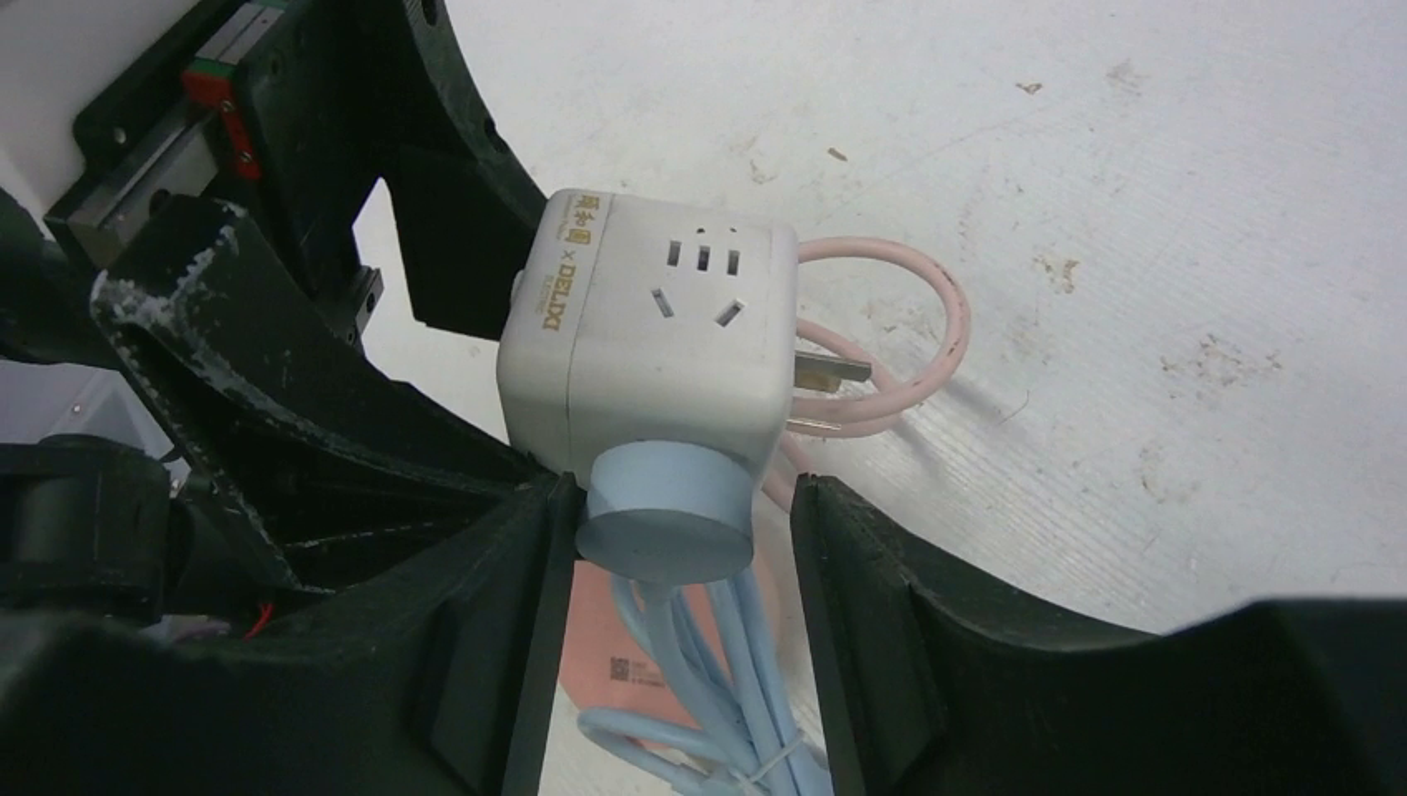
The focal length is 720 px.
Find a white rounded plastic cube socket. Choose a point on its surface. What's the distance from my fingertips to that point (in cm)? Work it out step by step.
Where the fingertips would meet: pixel (683, 485), depth ≈ 14.9 cm
White rounded plastic cube socket: pixel (647, 349), depth ≈ 13.8 cm
Forward = object depth − fingertip depth = 13.8 − 14.9 = -1.1 cm
Right of the fingertips ≈ -0.7 cm
Down from the fingertips ≈ -2.7 cm
Total distance = √(forward² + right² + down²) = √((-1.1)² + (-0.7)² + (-2.7)²) = 3.0 cm
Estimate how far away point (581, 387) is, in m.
0.137
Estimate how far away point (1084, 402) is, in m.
0.286
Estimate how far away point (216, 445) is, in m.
0.118
